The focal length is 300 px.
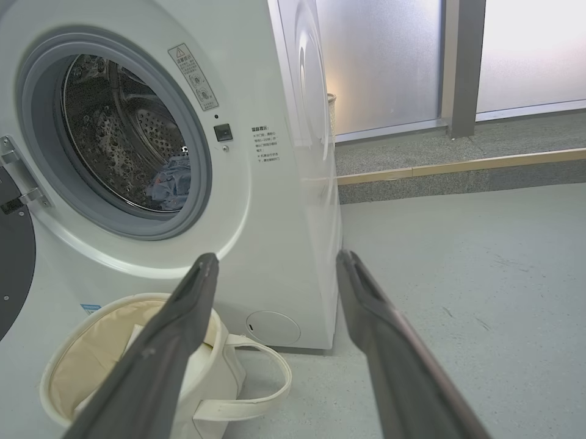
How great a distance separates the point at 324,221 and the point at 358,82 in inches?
36.30

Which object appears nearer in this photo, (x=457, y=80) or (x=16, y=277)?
(x=16, y=277)

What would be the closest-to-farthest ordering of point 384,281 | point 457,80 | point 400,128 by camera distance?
point 384,281 → point 457,80 → point 400,128

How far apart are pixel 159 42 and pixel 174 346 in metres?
0.425

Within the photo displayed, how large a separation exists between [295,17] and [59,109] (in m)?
0.449

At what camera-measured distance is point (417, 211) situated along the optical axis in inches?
41.72

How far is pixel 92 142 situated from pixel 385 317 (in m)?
0.717

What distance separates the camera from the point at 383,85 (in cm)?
128.4

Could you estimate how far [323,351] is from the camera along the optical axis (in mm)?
652

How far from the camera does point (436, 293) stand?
741 millimetres

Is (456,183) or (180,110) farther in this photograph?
(456,183)

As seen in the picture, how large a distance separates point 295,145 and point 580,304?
27.88 inches

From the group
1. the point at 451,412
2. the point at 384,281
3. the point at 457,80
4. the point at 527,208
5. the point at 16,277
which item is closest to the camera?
the point at 451,412

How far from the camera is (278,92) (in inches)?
14.61

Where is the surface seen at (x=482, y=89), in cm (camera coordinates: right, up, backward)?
(75.4, 51.8, -121.6)

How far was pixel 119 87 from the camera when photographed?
2.305 ft

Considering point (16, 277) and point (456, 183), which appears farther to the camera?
point (456, 183)

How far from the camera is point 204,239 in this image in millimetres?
544

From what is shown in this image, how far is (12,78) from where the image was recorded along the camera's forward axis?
17.12 inches

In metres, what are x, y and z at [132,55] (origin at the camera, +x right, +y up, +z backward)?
(-0.216, 0.221, -0.385)

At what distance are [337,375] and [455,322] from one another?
0.929 ft

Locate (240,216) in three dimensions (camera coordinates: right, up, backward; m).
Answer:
(-0.088, 0.005, -0.496)

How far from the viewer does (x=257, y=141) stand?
405 mm
